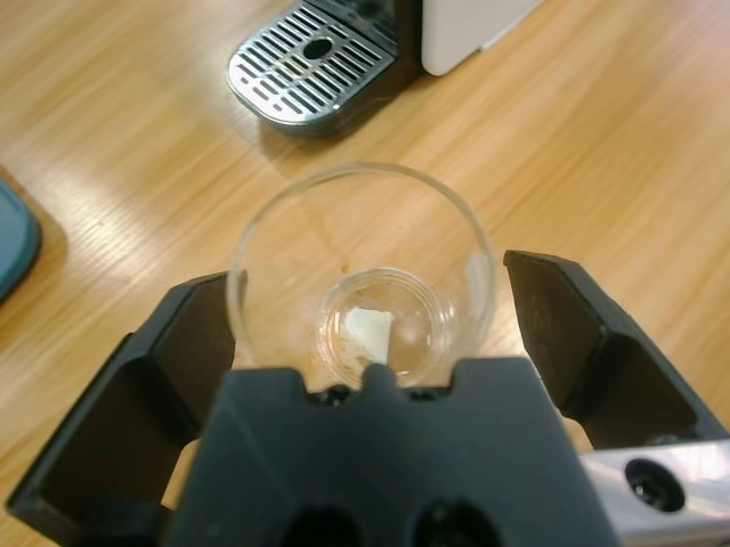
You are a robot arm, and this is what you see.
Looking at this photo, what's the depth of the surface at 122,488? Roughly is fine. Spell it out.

seven centimetres

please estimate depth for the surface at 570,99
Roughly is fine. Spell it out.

twenty centimetres

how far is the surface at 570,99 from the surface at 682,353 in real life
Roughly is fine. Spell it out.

fifteen centimetres

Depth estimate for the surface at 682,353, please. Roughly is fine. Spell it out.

fifteen centimetres

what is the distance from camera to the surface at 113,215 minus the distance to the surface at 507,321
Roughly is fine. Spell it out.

four centimetres

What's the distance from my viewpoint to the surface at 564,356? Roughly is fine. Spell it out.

nine centimetres

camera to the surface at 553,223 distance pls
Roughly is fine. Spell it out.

eighteen centimetres

